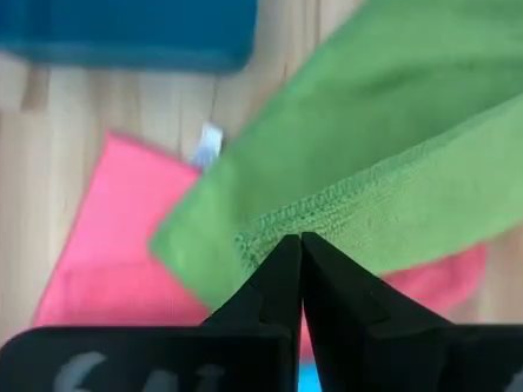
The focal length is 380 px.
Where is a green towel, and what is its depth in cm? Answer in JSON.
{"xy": [454, 111], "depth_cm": 26.6}
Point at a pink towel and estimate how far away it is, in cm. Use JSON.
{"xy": [113, 287], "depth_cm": 26.2}
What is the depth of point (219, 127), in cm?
27.3
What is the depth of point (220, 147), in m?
0.27
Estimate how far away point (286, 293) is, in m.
0.07
